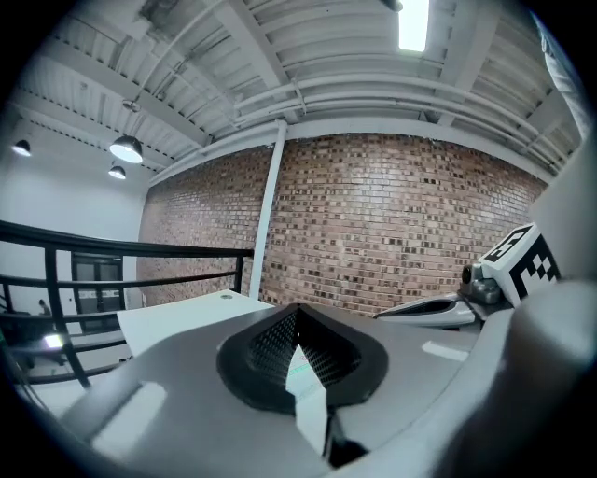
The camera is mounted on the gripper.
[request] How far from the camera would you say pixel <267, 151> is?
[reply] 167.0 cm
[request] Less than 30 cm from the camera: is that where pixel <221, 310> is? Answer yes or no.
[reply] No
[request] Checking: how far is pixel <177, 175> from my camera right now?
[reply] 257.4 cm
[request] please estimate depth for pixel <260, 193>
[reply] 161.5 cm
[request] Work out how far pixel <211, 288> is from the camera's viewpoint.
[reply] 174.5 cm
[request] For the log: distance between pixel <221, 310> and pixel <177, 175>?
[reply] 368.8 cm
